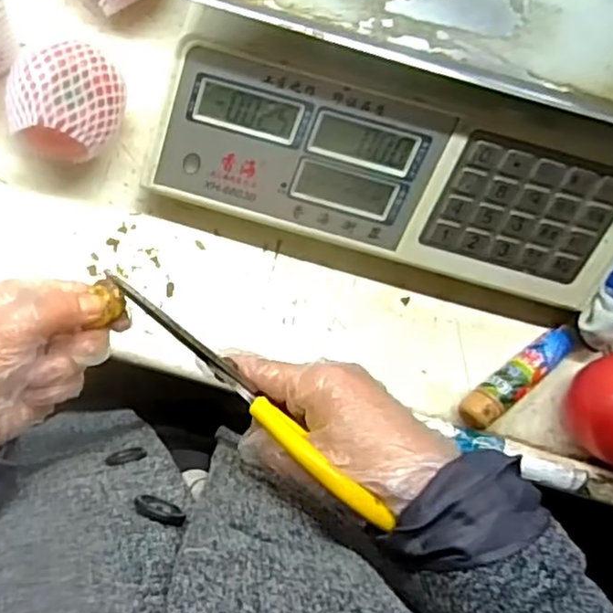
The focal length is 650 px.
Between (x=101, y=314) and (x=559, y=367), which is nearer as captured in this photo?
(x=101, y=314)

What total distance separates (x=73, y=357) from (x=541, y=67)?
0.341 metres

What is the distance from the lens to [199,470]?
361 millimetres

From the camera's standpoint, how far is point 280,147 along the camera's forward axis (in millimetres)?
464

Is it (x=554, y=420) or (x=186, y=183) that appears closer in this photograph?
(x=186, y=183)

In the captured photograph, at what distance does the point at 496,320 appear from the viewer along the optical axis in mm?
560

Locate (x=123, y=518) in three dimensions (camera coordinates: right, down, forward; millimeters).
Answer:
(-83, 95, 281)

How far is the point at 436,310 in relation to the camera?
1.812 feet

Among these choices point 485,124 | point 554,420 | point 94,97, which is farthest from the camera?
point 554,420

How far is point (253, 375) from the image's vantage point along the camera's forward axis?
0.365 m

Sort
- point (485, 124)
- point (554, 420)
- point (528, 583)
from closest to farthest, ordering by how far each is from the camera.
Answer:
point (528, 583) → point (485, 124) → point (554, 420)

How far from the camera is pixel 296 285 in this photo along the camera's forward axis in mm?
523

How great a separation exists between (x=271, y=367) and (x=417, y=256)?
190mm

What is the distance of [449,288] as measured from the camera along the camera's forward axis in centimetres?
56.7

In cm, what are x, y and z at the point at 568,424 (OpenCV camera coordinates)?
(18.4, 8.7, 55.7)

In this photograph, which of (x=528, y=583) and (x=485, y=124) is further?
(x=485, y=124)

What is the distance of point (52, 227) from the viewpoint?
18.69 inches

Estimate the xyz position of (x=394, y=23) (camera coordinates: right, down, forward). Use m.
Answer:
(0.049, -0.179, 0.434)

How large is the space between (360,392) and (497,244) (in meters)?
0.212

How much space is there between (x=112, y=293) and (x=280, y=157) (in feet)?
0.596

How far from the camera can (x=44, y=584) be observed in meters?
0.210

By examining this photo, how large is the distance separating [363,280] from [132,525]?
0.309 meters

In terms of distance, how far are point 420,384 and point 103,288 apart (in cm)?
28.8
